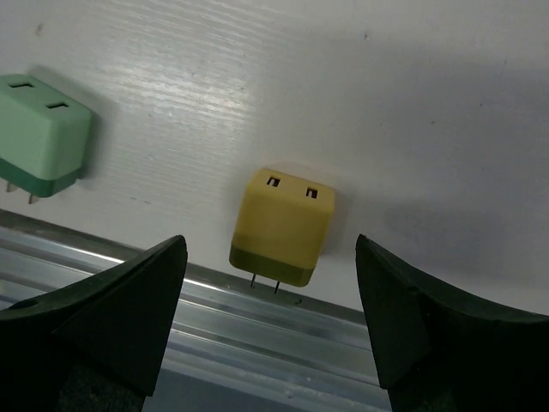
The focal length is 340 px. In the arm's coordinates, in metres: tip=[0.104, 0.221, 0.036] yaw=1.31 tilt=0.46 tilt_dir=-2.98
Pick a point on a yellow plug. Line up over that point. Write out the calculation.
Yellow plug: pixel (286, 210)
Spot straight below the gripper: (270, 244)
Error right in the picture ~ 0.006 m
Error up in the picture ~ 0.016 m
Picture right, in the arm's axes = (cos(yaw), sin(yaw)) = (cos(1.31), sin(1.31)) = (0.258, 0.966)
Picture up, in the arm's axes = (-sin(yaw), cos(yaw)) = (-0.966, 0.258)
Move = error right * picture right + error up * picture up = 0.006 * (0.258, 0.966) + 0.016 * (-0.966, 0.258) = (-0.014, 0.010) m
New position = tip + move = (0.104, 0.221) + (-0.014, 0.010) = (0.090, 0.231) m
Length of the move = sqrt((-0.014)**2 + 0.010**2) = 0.017 m
Lined up before the move (within 0.02 m)? 0.017 < 0.02, so yes
